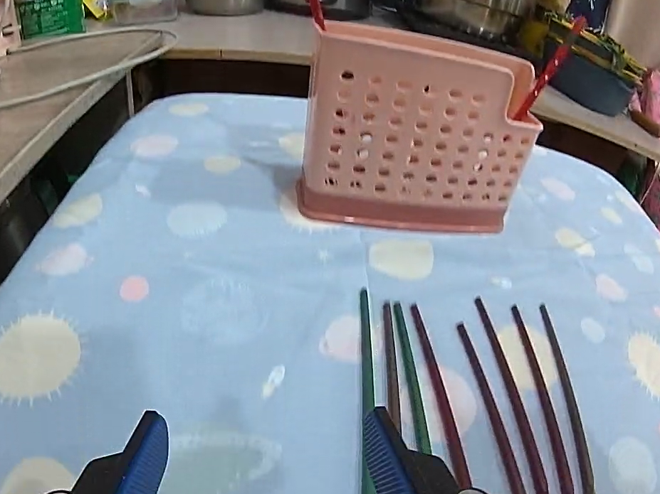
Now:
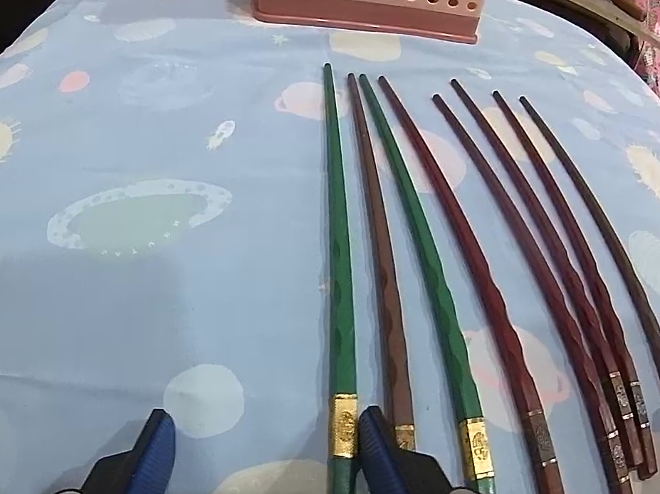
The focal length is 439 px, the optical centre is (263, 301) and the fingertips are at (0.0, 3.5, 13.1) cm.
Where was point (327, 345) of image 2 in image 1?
out of view
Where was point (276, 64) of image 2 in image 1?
[321, 289]
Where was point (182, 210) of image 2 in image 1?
[242, 463]
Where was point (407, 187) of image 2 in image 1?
[424, 438]
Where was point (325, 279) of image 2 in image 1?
out of view
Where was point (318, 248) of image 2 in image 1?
out of view
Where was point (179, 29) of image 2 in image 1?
[231, 225]
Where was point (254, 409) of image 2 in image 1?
out of view
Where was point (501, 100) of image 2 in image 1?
[518, 316]
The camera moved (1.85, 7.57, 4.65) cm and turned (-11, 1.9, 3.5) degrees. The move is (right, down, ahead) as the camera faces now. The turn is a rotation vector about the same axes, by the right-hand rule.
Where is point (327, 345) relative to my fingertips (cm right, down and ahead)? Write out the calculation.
In image 1: out of view, so can't triangulate
Depth by eye ≈ 14.1 cm
Right of the camera = (x - centre x) * depth / focal length = (327 - 263) * 14.1 / 439 = 2.1 cm
Down from the camera = (y - centre y) * depth / focal length = (345 - 301) * 14.1 / 439 = 1.4 cm
From the fingertips = (right, down, depth) - fingertips = (2.1, 1.4, 14.1) - (0.0, 3.5, 13.1) = (2.1, -2.1, 1.0) cm
Would closing now pinch that exact spot? no
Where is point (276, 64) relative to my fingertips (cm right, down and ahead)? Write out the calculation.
In image 1: (321, 289)
Lens distortion: too large to triangulate
Depth by eye ≈ 23.3 cm
Right of the camera ≈ 0.8 cm
Down from the camera ≈ -14.1 cm
From the fingertips = (right, down, depth) - fingertips = (0.8, -14.1, 23.3) - (0.0, 3.5, 13.1) = (0.8, -17.6, 10.2) cm
Would closing now pinch that exact spot? no
